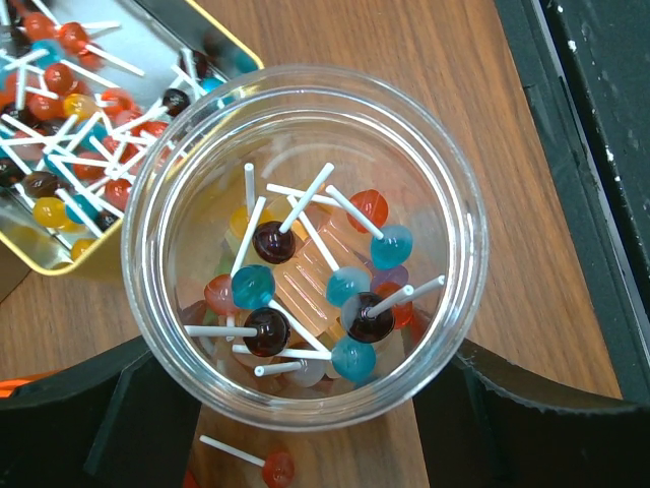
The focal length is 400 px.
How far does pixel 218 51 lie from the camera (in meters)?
0.178

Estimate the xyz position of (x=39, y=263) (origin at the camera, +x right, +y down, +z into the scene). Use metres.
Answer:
(-0.107, 0.006, 0.143)

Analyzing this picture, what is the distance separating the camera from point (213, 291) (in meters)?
0.125

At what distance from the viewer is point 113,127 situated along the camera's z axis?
182 millimetres

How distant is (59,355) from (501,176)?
0.762 feet

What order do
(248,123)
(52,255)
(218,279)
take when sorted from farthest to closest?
1. (52,255)
2. (218,279)
3. (248,123)

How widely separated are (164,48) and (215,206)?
0.134 meters

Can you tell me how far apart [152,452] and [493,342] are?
0.155 metres

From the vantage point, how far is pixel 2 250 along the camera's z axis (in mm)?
167

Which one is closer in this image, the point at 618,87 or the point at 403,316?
the point at 403,316

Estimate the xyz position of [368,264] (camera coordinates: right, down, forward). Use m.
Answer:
(0.012, 0.006, 0.131)

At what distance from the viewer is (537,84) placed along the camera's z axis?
9.41 inches

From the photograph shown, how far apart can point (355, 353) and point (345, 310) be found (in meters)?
0.013

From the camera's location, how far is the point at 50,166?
17.9 cm

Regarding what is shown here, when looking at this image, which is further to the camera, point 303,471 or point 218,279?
point 303,471

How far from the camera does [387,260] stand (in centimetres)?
12.9

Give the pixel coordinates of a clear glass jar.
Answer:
(306, 245)

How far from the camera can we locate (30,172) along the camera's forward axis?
18.1cm
